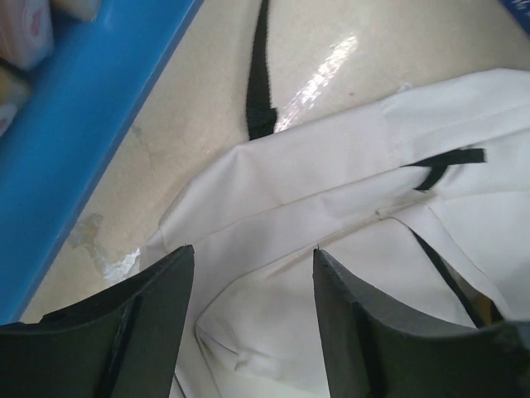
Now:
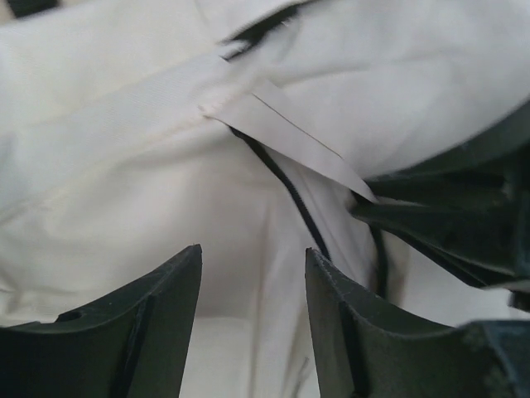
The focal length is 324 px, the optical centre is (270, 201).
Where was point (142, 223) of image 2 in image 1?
hidden
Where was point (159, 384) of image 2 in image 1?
on the gripper
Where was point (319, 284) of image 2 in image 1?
on the gripper
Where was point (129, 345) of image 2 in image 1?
on the gripper
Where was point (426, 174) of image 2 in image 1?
out of view
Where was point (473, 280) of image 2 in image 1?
moved
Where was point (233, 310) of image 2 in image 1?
hidden
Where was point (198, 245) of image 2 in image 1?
on the gripper
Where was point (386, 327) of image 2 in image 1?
on the gripper
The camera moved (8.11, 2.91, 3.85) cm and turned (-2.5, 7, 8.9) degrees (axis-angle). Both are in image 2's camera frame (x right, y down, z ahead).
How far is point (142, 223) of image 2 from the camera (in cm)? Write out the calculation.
Same point in image 1: hidden, so can't triangulate
Estimated depth ≈ 17.6 cm
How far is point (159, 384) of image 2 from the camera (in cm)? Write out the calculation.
Same point in image 1: it moves with the camera, so can't triangulate
Estimated depth ≈ 9.2 cm
